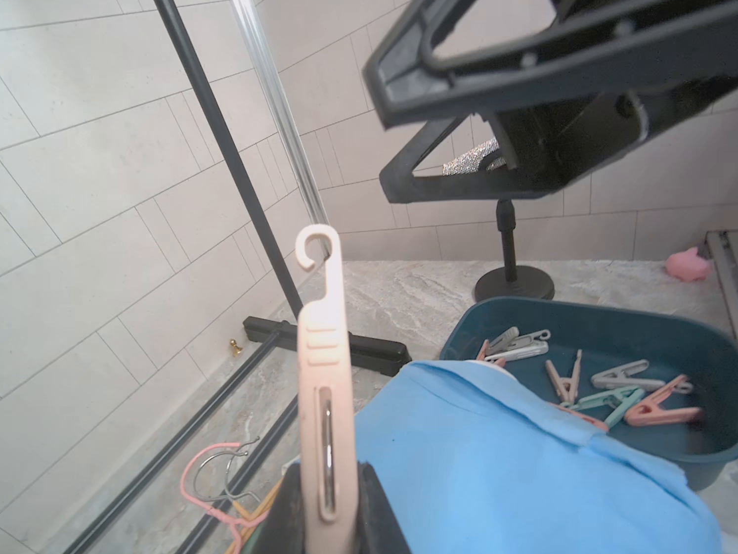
<question>Which lies at a shorter distance from the camera: the spot at pixel x=21, y=99 or the spot at pixel x=171, y=196?</question>
<answer>The spot at pixel x=21, y=99 is closer.</answer>
<question>Distance from camera: which is greater, the spot at pixel x=556, y=266 or the teal bin at x=691, y=353?</question>
<answer>The spot at pixel x=556, y=266 lies farther out.</answer>
<question>Camera-to-spot at pixel x=270, y=524 range?</question>
<answer>Approximately 6.7cm.</answer>
<question>Which is closest to the camera between the spot at pixel x=299, y=90 and the spot at pixel x=183, y=40?</question>
<answer>The spot at pixel x=183, y=40, I think.</answer>
<question>Distance from the teal bin at x=691, y=353 to the spot at pixel x=171, y=196?</question>
<answer>About 74.6cm.</answer>
